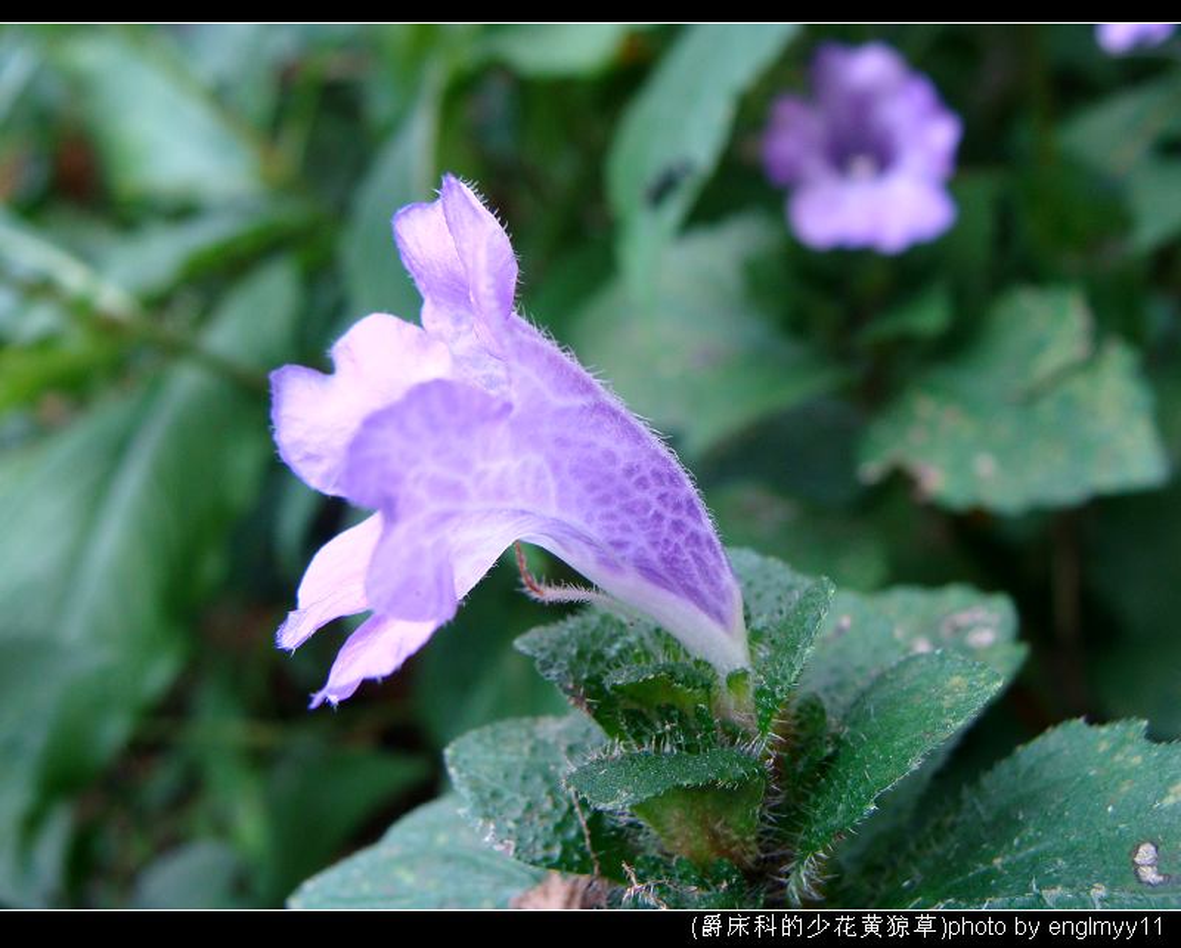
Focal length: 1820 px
Q: depth from camera for the green leaf seen at x=1025, y=414
Answer in cm. No need to be exact.
A: 24
Q: Tell me if the hairy flower tube seen at x=484, y=464 is nearer to the camera than 6 cm.
A: nope
Q: Does point x=867, y=127 appear deeper in the image than point x=856, y=793?
A: yep
Q: More than 15 cm between the camera and point x=910, y=439?
A: yep
